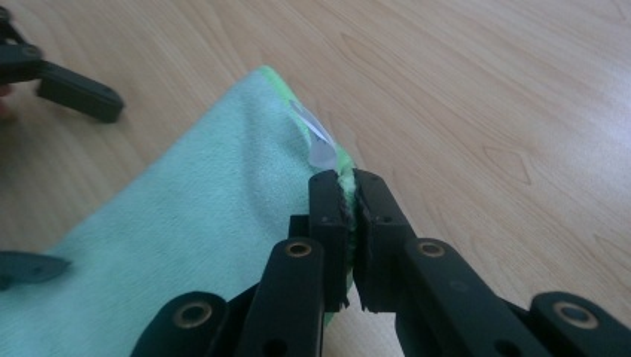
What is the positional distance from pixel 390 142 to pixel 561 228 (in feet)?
0.323

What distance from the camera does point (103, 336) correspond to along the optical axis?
0.132 m

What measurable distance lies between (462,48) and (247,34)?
0.504ft

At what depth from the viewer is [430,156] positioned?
186 mm

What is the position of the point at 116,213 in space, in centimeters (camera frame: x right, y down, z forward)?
(-10.3, 1.8, 16.6)

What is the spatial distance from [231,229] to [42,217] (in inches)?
4.18

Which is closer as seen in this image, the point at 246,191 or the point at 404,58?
the point at 246,191

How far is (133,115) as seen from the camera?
0.203 metres

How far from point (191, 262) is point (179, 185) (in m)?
0.040

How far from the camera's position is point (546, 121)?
0.197 m

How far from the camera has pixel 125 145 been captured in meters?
0.193

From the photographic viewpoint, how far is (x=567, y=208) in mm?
170

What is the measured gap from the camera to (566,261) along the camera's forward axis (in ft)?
0.518

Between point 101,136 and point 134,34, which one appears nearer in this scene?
point 101,136

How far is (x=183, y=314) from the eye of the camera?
5.5 centimetres

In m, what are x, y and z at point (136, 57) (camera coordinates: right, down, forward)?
(-0.127, -0.086, 0.227)

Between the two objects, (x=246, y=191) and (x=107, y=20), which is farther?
(x=107, y=20)

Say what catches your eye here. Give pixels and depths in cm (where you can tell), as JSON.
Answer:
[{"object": "small white tag", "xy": [319, 145]}, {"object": "cloth", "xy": [209, 223], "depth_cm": 15.9}]
